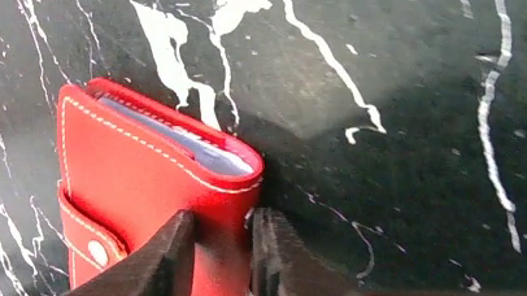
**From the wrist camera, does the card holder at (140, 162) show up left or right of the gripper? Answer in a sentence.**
For alignment with the card holder at (140, 162), the direction of travel is left.

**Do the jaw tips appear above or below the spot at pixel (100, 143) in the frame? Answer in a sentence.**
In the frame, the jaw tips are below the spot at pixel (100, 143).

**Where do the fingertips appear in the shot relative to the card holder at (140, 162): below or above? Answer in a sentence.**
In the shot, the fingertips are below the card holder at (140, 162).

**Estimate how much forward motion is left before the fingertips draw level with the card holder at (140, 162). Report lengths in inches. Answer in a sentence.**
The approach depth from the fingertips to the card holder at (140, 162) is about 0.5 inches.

